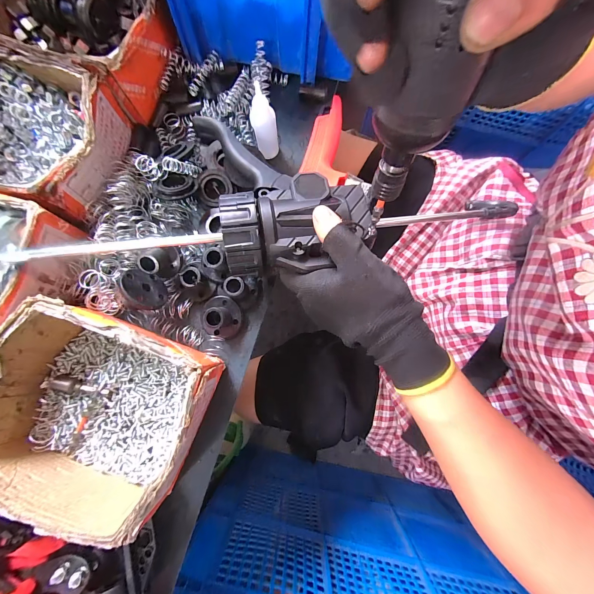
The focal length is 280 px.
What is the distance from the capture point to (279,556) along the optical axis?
16.68 inches

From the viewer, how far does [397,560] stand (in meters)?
0.475

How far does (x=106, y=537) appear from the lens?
0.189 m

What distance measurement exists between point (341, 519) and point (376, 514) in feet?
0.301

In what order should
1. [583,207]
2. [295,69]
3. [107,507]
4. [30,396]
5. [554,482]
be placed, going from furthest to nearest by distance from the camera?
[295,69] → [30,396] → [107,507] → [554,482] → [583,207]

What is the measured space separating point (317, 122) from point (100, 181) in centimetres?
23.0

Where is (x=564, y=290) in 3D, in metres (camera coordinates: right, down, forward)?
(0.174, -0.005, 0.182)

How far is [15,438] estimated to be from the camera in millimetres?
243

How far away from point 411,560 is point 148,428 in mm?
517

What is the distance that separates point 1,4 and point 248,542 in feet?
2.431

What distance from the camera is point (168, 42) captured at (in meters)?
0.313

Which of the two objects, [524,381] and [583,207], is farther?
[524,381]

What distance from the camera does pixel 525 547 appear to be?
186mm

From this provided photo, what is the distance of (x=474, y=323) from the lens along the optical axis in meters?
0.297

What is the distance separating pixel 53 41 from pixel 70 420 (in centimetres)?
38.2

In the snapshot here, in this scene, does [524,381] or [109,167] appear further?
[109,167]

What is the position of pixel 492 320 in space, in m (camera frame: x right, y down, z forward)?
(0.202, 0.024, 0.289)

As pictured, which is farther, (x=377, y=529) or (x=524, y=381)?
(x=377, y=529)

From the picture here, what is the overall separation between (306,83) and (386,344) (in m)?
0.324

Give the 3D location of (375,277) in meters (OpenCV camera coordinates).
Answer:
(0.056, -0.014, 0.198)

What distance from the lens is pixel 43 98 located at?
0.302 metres

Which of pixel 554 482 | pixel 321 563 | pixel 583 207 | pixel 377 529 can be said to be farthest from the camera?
pixel 377 529

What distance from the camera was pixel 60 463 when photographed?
0.247 metres
